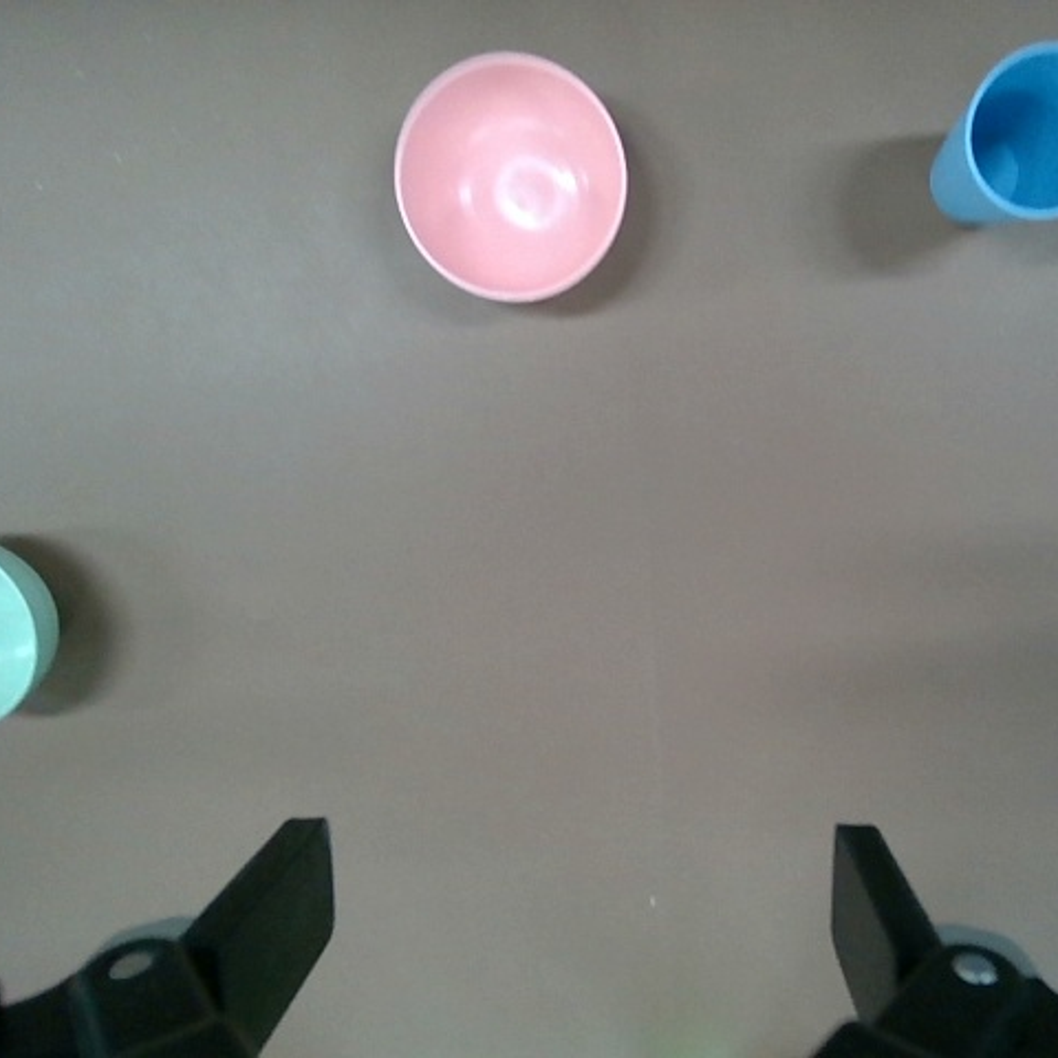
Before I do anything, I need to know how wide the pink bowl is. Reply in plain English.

Looks like 0.133 metres.

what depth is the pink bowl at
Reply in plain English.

0.527 metres or so.

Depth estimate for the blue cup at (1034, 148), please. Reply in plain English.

Its depth is about 0.507 metres.

